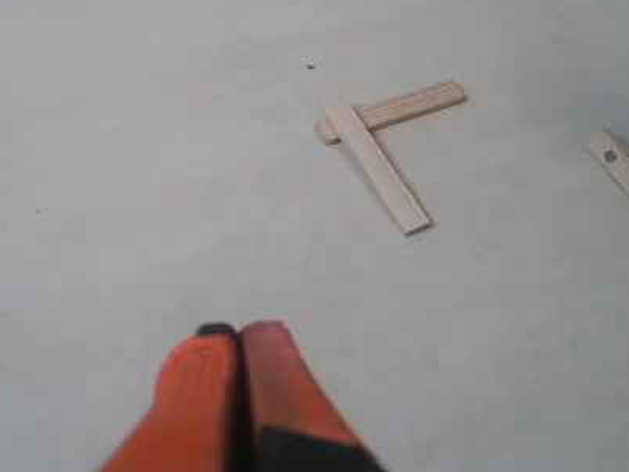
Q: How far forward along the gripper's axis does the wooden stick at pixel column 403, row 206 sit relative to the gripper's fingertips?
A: Around 35.3 cm.
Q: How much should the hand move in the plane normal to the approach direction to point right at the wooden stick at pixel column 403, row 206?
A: Right 10.5 cm, down 12.2 cm.
